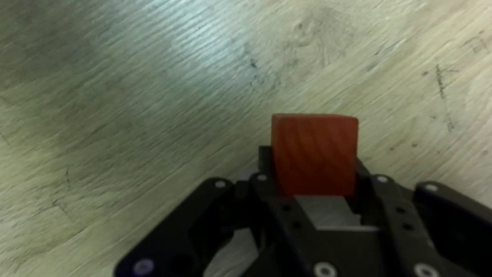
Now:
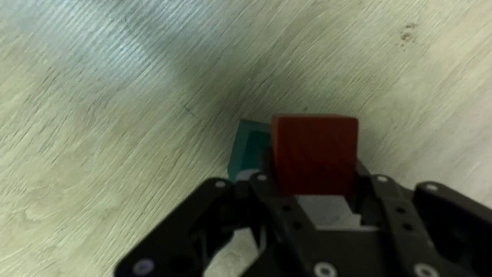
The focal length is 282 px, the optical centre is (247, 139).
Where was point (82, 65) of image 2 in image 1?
[2, 217]
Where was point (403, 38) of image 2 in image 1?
hidden
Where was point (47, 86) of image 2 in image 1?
out of view
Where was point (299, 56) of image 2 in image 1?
hidden
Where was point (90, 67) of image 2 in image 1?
[11, 219]
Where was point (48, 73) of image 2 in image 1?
out of view
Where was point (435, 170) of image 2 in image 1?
out of view
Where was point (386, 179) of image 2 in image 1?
on the gripper
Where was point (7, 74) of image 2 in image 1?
out of view
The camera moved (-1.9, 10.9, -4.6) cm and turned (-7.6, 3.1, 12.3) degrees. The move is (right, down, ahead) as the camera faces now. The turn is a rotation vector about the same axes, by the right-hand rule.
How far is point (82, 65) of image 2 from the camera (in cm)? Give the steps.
Match in image 1: (2, 217)
Lens distortion: small
Without the rotation = (2, 217) rotated by (7.6, -3.1, -12.3) degrees = (4, 233)
Disparity in y = 233 - 65 = 168 px
Pixels from centre = 233 - 139 = 94 px
Depth = (focal length * move down - pixels from centre * move ahead) / disparity = (282 * 10.9 - 94 * (-4.6)) / 168 = (3073.8 - (-432.4)) / 168 = 3506.2 / 168 = 20.9 cm
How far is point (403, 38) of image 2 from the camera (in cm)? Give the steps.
Match in image 1: hidden, so can't triangulate
Depth by eye ~ 25.0 cm
